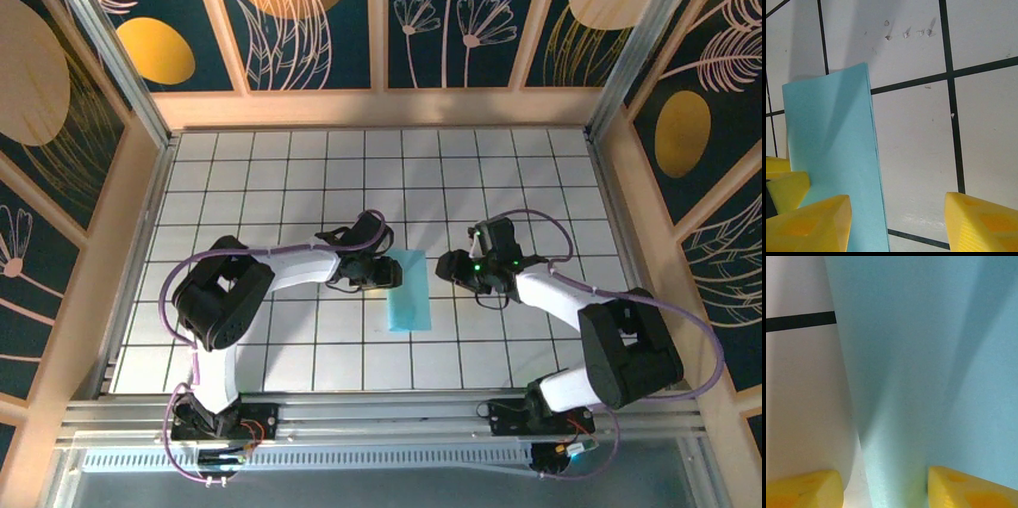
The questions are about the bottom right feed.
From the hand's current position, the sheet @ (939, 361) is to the right.
